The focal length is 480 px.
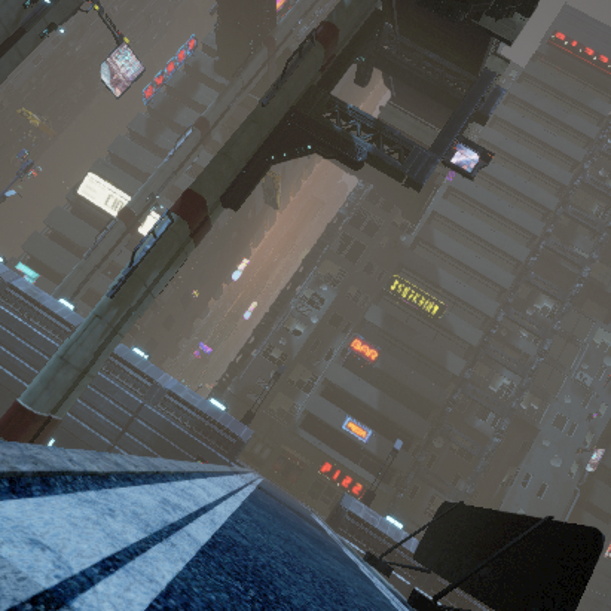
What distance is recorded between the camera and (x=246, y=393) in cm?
3829

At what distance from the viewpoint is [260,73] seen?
4037 cm

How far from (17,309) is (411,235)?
1308 inches

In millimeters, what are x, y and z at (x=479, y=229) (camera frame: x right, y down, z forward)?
(15172, -6367, 43160)

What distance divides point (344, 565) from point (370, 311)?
107 feet

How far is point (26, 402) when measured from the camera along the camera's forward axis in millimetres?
14217

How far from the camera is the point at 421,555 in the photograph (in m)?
13.7

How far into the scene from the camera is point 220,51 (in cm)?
4597

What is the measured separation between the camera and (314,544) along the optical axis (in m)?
7.95

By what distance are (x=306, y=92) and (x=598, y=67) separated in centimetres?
4299

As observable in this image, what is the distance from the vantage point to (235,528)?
14.3 feet

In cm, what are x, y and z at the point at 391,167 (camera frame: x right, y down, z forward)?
(333, -526, 1937)

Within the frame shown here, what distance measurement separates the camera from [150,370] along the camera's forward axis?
28.1 m

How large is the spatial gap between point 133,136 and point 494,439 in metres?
42.9

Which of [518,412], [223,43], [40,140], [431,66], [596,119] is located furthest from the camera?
[40,140]

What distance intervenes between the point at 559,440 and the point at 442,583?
69.0 feet

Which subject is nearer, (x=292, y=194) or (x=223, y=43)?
(x=223, y=43)

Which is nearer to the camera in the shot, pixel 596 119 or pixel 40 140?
pixel 596 119

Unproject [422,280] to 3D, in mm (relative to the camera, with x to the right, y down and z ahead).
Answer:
(9993, -1929, 41523)

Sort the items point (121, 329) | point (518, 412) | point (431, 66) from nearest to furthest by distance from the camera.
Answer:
point (121, 329)
point (431, 66)
point (518, 412)

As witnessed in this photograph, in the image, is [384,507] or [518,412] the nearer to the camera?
[384,507]

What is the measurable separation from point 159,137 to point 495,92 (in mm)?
32606

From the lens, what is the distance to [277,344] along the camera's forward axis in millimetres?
39874
